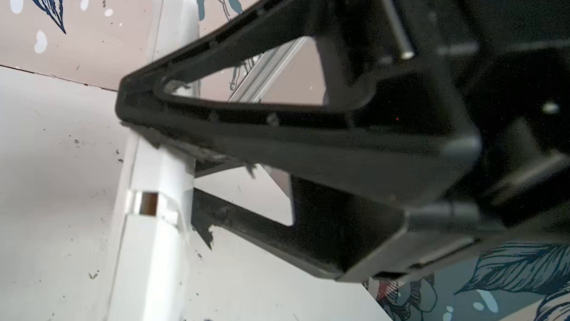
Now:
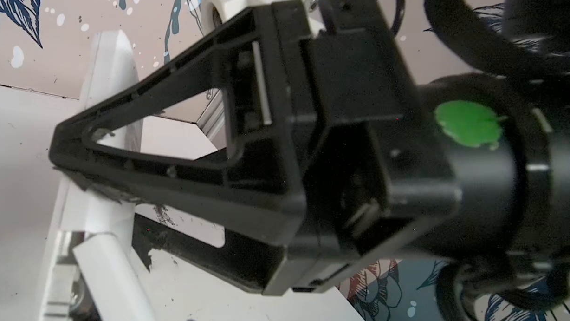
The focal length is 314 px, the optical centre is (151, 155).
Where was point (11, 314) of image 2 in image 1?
[35, 302]
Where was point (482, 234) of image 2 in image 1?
moved
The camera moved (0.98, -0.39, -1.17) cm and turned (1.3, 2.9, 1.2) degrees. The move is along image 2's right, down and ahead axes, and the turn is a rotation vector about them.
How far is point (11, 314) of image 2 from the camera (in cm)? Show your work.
Same point in image 1: (35, 302)
Lens distortion: small, but non-square pixels can throw off triangulation
Depth by eye ≈ 20.9 cm
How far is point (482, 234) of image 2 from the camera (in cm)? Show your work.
Same point in image 1: it moved, so can't triangulate
Depth by eye ≈ 8.7 cm
